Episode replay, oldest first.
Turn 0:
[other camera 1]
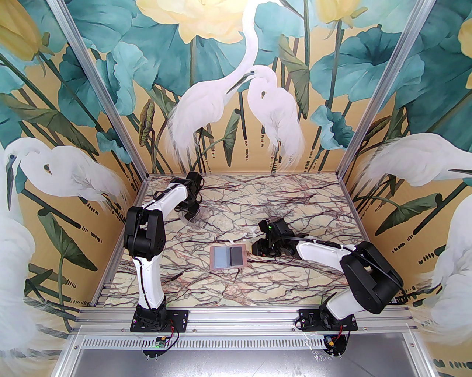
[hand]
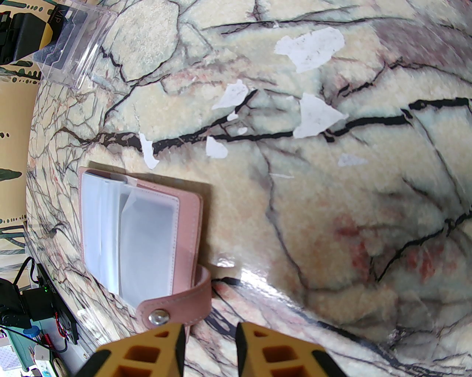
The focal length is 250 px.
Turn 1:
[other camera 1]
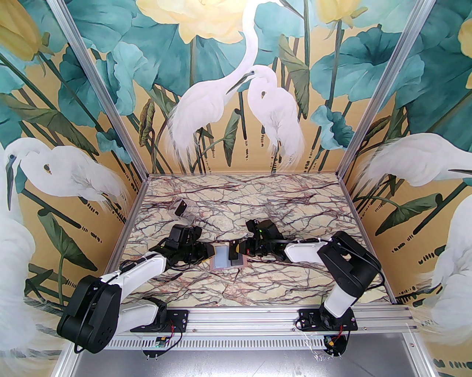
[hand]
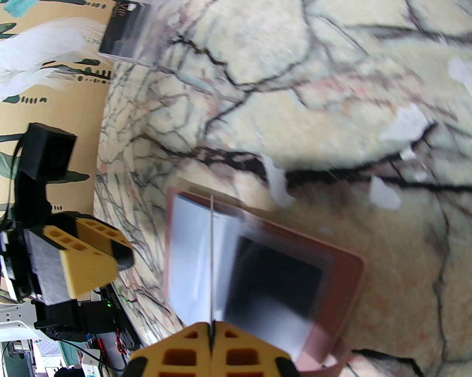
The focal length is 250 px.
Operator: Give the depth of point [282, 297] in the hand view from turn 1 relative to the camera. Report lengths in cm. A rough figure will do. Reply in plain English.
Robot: Roughly 11 centimeters from the viewpoint.
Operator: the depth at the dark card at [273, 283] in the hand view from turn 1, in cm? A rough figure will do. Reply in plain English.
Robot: The depth is 11 centimeters.
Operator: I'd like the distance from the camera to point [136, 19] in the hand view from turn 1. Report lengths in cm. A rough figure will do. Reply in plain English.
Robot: Maybe 26 centimeters.
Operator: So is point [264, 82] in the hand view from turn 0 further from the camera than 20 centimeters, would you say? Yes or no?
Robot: no
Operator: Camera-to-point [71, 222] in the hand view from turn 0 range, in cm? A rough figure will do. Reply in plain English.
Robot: Depth: 26 centimeters.
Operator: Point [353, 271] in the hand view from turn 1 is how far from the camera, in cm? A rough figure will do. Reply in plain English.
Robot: 8 centimeters or so.
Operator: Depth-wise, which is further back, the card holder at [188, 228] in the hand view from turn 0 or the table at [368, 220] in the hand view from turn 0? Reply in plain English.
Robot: The card holder is further.
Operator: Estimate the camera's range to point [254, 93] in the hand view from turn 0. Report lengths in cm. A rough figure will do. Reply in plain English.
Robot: Around 12 centimeters.
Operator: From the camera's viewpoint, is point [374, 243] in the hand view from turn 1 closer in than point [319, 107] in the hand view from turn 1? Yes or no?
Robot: yes
